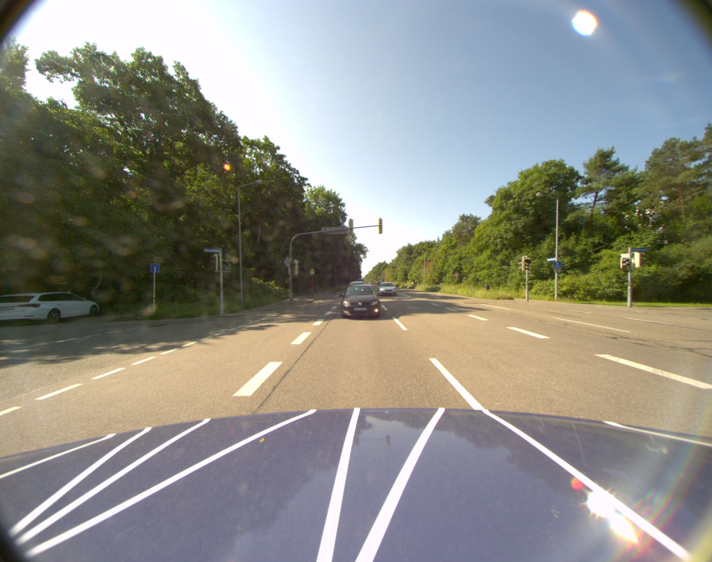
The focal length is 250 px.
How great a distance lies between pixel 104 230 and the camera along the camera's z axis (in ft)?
45.5

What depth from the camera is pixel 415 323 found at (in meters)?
9.66

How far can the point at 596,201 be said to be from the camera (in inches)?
1066

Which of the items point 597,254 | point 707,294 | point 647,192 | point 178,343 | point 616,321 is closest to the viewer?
point 178,343

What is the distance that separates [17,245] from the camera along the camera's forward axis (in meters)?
12.5

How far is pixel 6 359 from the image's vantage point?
5.81 meters

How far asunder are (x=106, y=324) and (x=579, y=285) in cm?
3077

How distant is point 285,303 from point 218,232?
937cm

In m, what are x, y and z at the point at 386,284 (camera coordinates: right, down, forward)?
(3.24, 0.09, 27.47)

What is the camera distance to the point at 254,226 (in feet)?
97.4

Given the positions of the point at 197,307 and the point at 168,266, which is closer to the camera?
the point at 197,307

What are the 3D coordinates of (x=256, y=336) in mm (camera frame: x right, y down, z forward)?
(-3211, 1680, 7930)

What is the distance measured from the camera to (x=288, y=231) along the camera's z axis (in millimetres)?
31733

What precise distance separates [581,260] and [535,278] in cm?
375

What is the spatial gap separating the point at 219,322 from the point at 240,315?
9.53 ft

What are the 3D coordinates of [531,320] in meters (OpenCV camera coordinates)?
(6.93, 1.49, 9.98)

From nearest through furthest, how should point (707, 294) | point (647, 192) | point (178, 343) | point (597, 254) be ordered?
point (178, 343), point (707, 294), point (597, 254), point (647, 192)

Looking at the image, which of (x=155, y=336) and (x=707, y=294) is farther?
(x=707, y=294)

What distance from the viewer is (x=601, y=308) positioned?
15.0m

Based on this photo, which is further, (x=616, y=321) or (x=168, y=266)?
(x=168, y=266)

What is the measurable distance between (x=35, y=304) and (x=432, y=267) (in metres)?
54.5

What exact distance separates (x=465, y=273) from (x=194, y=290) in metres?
39.6

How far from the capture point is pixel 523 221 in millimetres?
27894
